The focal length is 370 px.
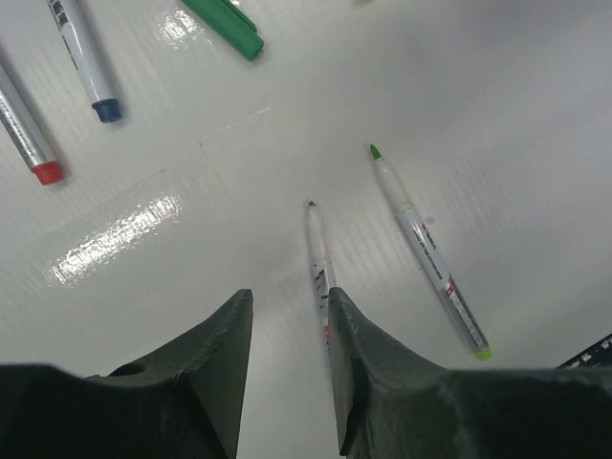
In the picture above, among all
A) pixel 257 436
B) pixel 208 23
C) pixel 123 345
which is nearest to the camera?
pixel 208 23

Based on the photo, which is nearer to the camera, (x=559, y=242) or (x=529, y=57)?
(x=529, y=57)

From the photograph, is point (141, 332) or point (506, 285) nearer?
point (141, 332)

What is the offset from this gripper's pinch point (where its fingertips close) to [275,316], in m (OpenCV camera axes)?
(-0.010, 0.018, 0.043)

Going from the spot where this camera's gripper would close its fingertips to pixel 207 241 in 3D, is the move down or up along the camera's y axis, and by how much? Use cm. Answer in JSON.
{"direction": "up", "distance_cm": 2.1}

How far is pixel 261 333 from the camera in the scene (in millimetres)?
192

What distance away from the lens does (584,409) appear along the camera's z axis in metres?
0.03

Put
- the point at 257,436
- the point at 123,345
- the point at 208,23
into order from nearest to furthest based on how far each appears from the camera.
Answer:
the point at 208,23, the point at 123,345, the point at 257,436

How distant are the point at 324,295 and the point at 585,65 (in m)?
0.18

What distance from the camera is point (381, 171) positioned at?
0.597ft

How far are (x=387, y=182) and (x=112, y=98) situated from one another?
12.8cm

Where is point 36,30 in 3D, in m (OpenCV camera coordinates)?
(-0.114, -0.084, 0.153)

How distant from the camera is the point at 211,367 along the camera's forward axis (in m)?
0.08

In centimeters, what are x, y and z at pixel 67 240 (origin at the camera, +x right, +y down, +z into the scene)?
(-11.2, 0.4, 16.9)

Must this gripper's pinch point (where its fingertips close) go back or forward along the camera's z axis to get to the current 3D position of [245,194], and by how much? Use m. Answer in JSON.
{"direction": "forward", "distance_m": 0.030}

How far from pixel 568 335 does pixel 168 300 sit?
0.23 metres

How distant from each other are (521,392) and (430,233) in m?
0.17

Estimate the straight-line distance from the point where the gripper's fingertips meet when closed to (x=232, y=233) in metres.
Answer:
0.05

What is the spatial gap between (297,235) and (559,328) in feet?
0.56

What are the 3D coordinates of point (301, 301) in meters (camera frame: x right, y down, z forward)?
(-0.005, 0.035, 0.192)

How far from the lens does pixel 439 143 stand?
18.8 centimetres

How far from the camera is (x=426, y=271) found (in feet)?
0.65

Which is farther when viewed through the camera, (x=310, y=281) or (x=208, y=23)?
(x=310, y=281)

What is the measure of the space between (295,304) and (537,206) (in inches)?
5.63

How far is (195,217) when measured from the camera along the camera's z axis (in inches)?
6.94

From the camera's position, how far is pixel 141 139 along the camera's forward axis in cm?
16.6

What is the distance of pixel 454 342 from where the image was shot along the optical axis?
21.0 cm
